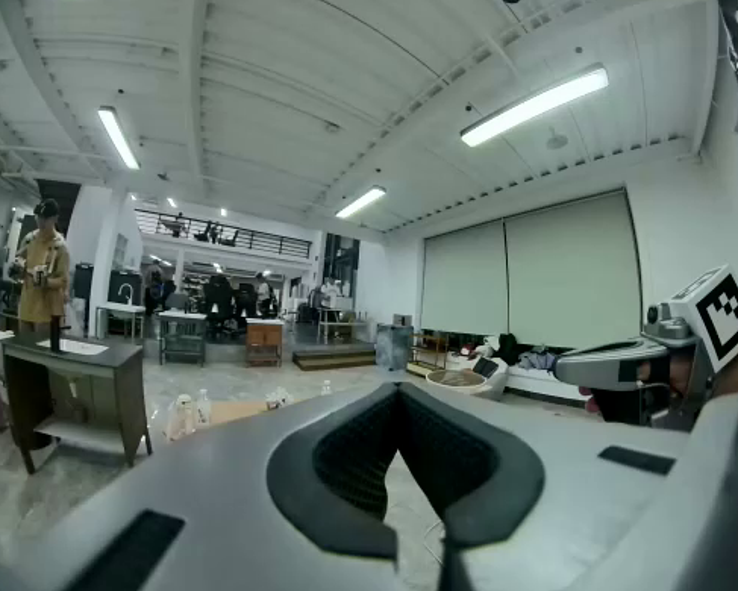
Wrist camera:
Q: please estimate depth for pixel (x=300, y=359)
Round it. Spell it out.
A: Thirteen feet.
Q: How much more distant than pixel (x=232, y=90) is pixel (x=234, y=156)? Round it. Spell it out.
A: Three feet.
Q: Ranking pixel (x=494, y=238) and pixel (x=537, y=384) by distance from the camera, which comes out farther?
A: Pixel (x=494, y=238).
Q: Camera distance of pixel (x=414, y=244)? Round it. Spell it out.
A: Fifteen feet.
Q: So how far away from us is pixel (x=443, y=320) in this picture? Round it. Spell it out.
A: Fourteen feet.
